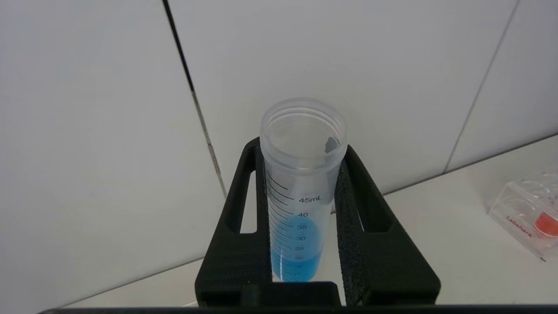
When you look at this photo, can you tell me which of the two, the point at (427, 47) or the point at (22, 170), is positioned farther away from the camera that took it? That would be the point at (427, 47).
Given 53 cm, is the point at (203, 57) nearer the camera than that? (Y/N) Y
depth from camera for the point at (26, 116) 23.9 cm or so.
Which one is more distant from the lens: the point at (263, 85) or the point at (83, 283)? The farther one is the point at (83, 283).
